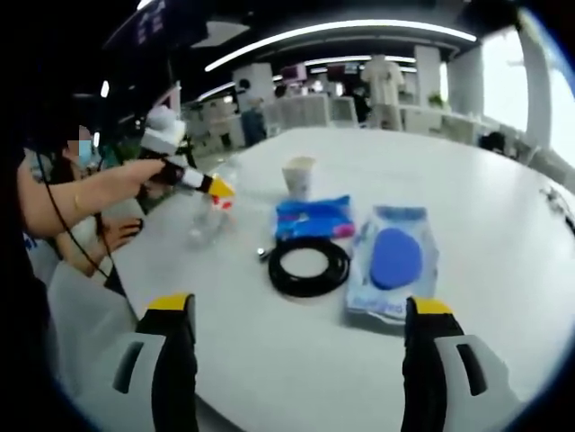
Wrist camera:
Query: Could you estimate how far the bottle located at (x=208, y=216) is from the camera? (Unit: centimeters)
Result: 31 centimeters
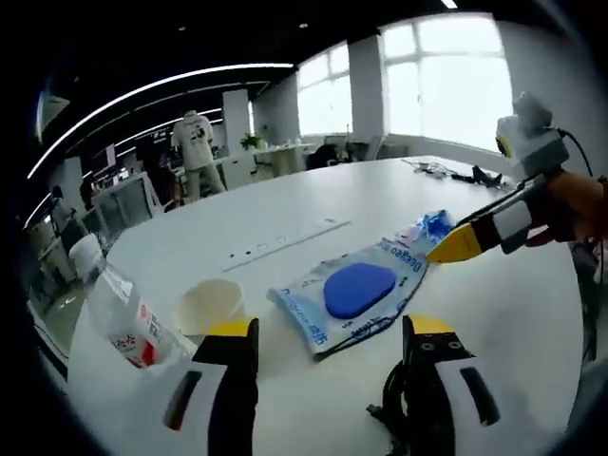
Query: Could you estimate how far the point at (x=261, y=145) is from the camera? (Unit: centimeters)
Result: 305 centimeters
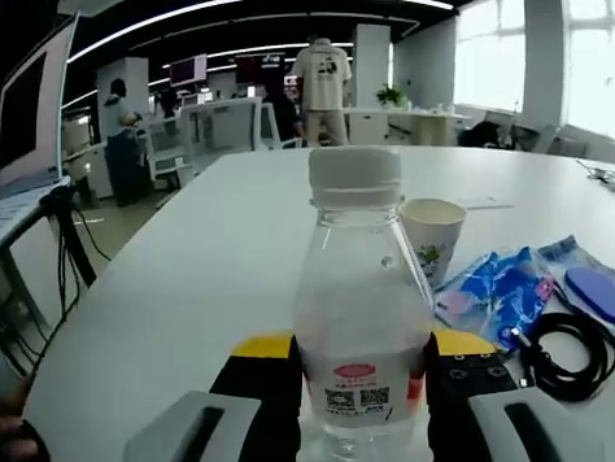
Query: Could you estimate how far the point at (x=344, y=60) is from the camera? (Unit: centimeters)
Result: 224 centimeters
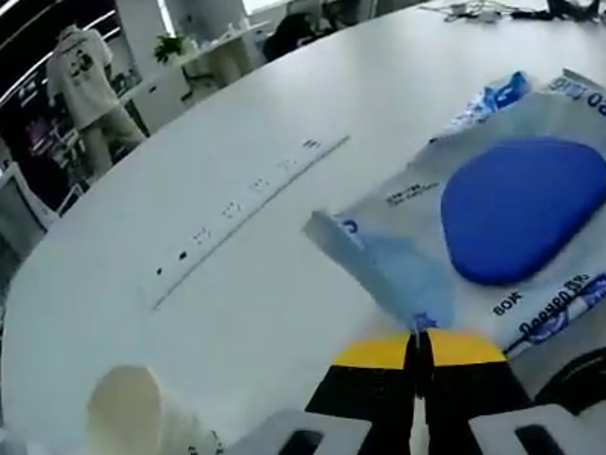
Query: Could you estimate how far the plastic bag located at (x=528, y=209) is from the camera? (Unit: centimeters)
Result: 13 centimeters
